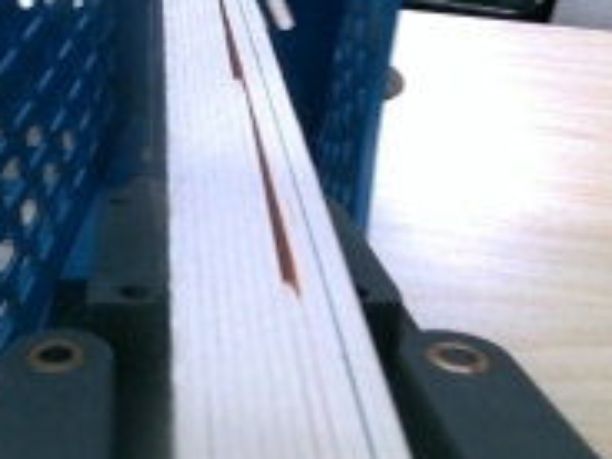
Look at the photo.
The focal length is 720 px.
What's the distance to the spot at <101, 148> from the camera position in centimeters? A rough figure will do.
Maybe 26 centimetres.
I'm trying to tell which is farther from the camera, the spot at <281, 424> or the spot at <420, 164>.
The spot at <420, 164> is more distant.
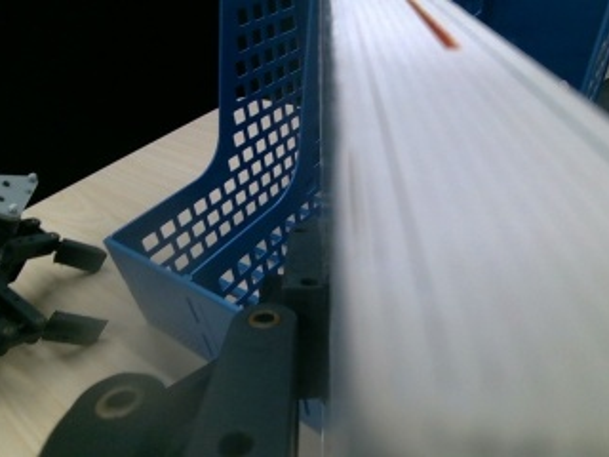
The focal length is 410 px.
What's the distance to the spot at <145, 328> from the camera position in centimeters? A rough figure will do.
Maybe 34 centimetres.
I'm trying to tell which is farther from the camera, the spot at <18, 313> or the spot at <48, 290>.
The spot at <48, 290> is more distant.
